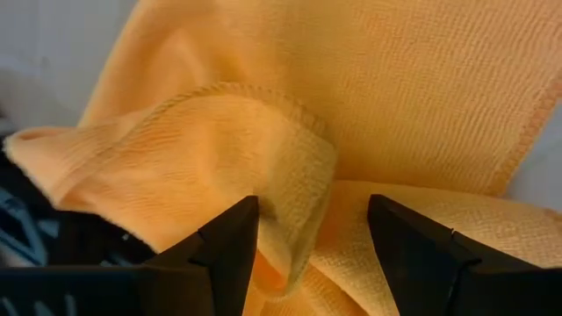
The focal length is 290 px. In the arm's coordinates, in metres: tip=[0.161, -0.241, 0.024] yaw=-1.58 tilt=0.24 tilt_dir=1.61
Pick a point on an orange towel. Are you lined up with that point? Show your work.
Orange towel: pixel (290, 175)
Going straight down, the gripper lands at: (309, 210)
Offset right in the image ≈ -0.007 m
Offset up in the image ≈ 0.015 m
Image right, in the arm's axes = (cos(yaw), sin(yaw)) = (cos(-1.58), sin(-1.58)) = (-0.009, -1.000)
Image up, in the arm's axes = (-sin(yaw), cos(yaw)) = (1.000, -0.009)
Move = offset right · image right + offset up · image up = -0.007 · (-0.009, -1.000) + 0.015 · (1.000, -0.009) = (0.015, 0.007) m
New position = tip + move = (0.161, -0.241) + (0.015, 0.007) = (0.176, -0.234) m
Distance to move = √(0.015² + 0.007²) = 0.017 m
Lined up (within 0.02 m)? 0.017 < 0.02, so yes
